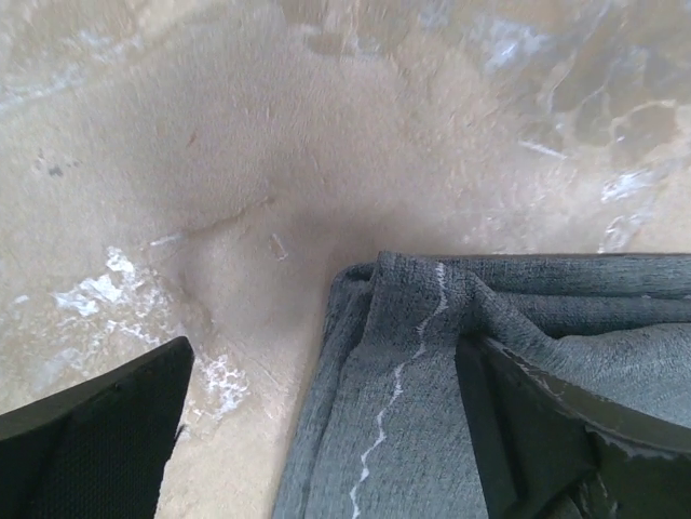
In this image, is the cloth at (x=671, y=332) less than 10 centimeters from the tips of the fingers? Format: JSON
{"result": false}
